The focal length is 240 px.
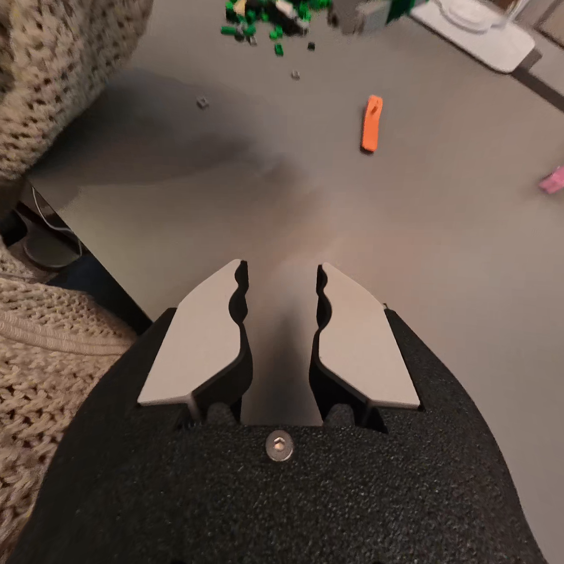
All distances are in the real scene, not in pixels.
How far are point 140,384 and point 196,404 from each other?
0.66 inches

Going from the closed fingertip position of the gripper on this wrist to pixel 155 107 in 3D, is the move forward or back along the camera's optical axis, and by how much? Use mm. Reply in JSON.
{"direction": "forward", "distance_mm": 70}

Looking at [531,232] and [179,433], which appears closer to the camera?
[179,433]

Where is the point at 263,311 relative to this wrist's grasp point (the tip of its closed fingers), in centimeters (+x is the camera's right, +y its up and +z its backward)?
(-1.3, -3.0, -2.2)

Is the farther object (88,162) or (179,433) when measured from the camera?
(88,162)

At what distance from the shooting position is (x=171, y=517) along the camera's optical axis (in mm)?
40

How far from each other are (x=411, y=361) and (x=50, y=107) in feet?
0.803

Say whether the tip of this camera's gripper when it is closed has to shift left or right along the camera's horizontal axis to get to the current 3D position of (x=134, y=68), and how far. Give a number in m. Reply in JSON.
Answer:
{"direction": "left", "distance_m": 0.141}

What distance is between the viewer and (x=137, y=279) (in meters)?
0.159

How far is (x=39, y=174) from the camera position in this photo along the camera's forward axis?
17.2 cm

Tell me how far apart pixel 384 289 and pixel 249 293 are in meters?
0.107

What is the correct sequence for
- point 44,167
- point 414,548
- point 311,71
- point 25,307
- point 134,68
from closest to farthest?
point 414,548 → point 25,307 → point 44,167 → point 134,68 → point 311,71

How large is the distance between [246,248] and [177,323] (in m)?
0.105

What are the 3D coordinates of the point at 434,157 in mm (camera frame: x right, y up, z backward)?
(164, 133, -254)

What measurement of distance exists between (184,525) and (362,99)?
35.4 cm

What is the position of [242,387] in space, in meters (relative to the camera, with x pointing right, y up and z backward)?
(-0.012, -0.033, -0.074)

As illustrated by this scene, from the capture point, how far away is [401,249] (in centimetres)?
20.4

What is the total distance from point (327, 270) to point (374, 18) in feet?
0.416

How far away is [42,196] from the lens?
0.167 meters

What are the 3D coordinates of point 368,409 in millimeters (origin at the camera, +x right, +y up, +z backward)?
(23, -33, -62)

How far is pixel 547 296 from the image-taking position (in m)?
0.212

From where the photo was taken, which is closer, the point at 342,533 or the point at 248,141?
the point at 342,533

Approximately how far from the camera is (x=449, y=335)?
0.599 feet

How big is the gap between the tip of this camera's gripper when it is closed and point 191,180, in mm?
115

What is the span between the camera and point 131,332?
240 mm

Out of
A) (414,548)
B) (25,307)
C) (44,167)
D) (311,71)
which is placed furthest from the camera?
(311,71)

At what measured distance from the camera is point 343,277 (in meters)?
0.112
